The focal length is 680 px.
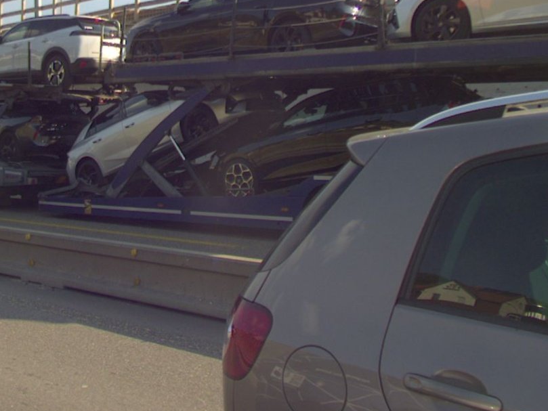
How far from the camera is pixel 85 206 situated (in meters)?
11.5

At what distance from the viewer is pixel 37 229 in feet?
34.8

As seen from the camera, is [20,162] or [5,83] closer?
[20,162]

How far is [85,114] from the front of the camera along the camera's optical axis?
13388 mm

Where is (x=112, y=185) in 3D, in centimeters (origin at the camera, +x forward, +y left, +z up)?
(1156, 281, 33)

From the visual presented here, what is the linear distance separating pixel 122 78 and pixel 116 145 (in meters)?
2.38

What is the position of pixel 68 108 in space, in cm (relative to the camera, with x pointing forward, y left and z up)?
(1318, 414, 188)

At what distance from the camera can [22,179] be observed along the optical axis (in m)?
12.5

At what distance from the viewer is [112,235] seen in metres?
10.1

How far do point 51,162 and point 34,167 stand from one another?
1.18m

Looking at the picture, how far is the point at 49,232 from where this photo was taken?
1030 cm

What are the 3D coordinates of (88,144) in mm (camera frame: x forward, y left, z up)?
(13423, 3785, 1194)

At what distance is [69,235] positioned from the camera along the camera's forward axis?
9.92 m

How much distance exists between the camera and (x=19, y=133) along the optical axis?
43.6ft

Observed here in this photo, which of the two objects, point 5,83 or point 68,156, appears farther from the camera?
point 68,156

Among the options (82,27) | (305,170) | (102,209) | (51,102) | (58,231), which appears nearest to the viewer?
(305,170)

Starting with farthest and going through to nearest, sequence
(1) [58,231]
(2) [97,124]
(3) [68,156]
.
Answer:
1. (3) [68,156]
2. (2) [97,124]
3. (1) [58,231]

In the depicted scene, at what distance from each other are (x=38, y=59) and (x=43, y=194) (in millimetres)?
2826

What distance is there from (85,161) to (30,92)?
247 cm

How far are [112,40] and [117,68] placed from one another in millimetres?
507

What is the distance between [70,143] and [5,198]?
180 cm

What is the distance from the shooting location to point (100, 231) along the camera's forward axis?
10.6m

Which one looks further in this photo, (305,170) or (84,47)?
(84,47)
